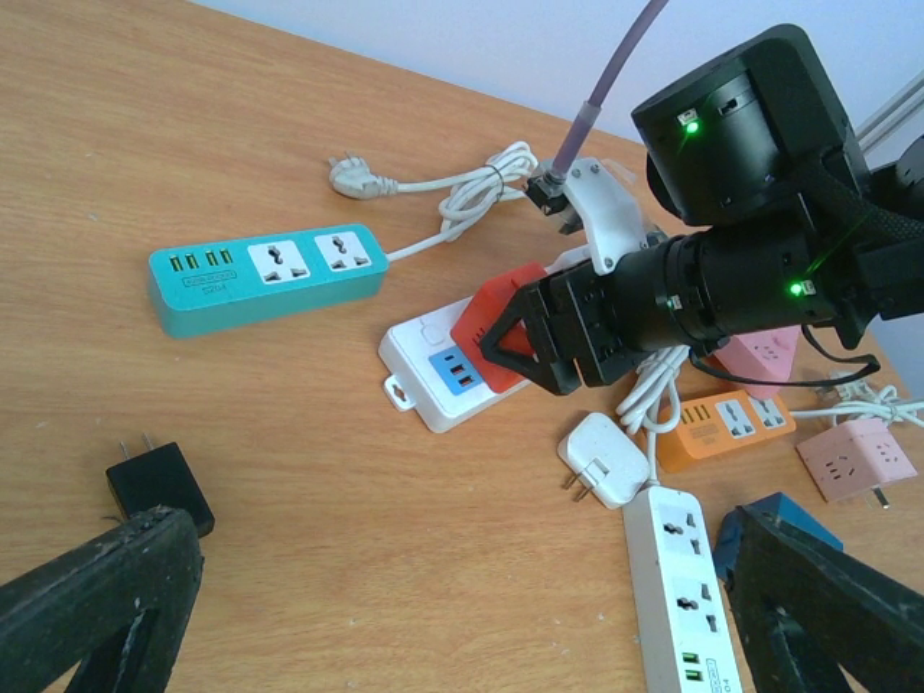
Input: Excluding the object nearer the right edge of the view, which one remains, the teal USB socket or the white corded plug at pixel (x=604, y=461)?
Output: the teal USB socket
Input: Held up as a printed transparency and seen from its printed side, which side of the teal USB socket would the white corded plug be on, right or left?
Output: right
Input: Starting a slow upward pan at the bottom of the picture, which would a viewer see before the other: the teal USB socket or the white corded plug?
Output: the white corded plug
